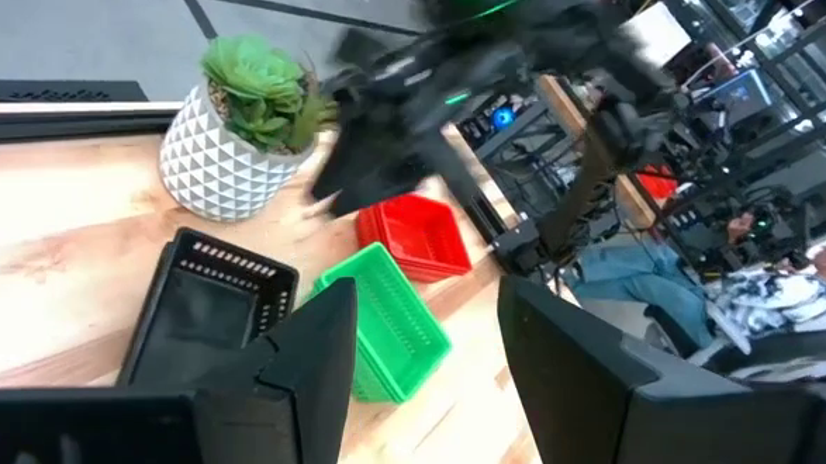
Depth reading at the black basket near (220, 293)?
45.0 centimeters.
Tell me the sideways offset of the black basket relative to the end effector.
Left: 17.5 centimeters.
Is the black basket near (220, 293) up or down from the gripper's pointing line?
Down.
